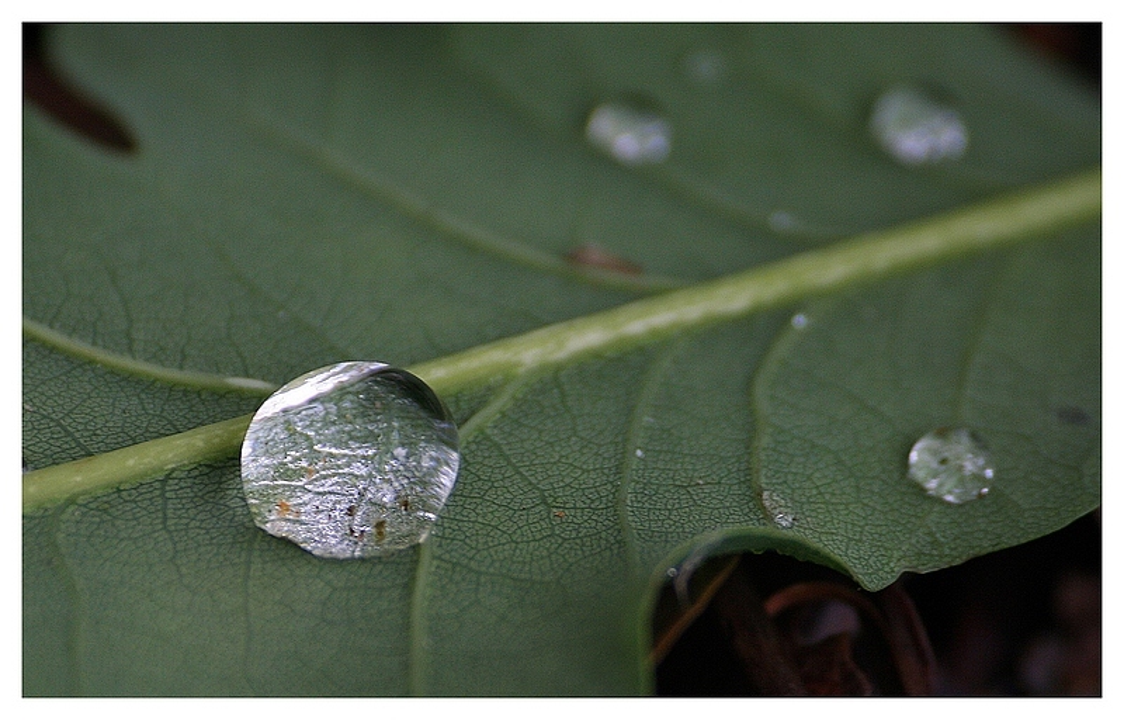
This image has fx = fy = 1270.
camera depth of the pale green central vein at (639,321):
0.041 m.
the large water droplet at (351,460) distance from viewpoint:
0.035 m.
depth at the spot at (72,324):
0.038 m.
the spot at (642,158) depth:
0.048 m.
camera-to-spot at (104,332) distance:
0.038 m.
